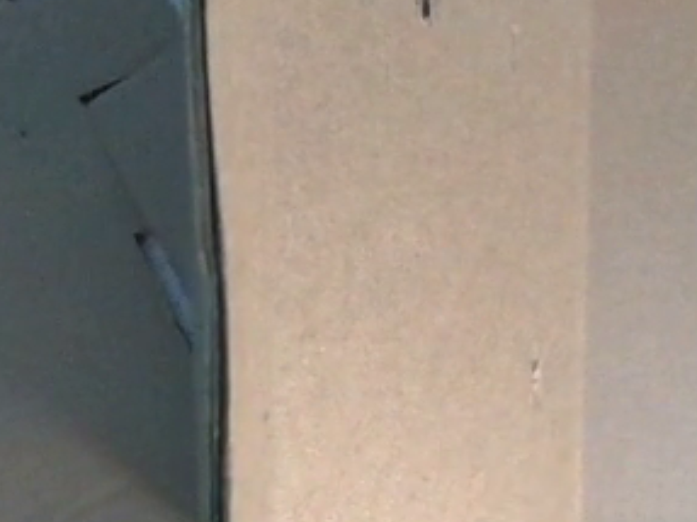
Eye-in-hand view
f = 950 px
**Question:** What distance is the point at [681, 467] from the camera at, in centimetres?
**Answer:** I'd say 31.3cm.

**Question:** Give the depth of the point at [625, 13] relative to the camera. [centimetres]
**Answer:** Depth: 30.2cm.

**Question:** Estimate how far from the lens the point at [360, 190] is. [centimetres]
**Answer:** Maybe 14.1cm.

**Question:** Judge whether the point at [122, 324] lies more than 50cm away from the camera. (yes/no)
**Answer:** No

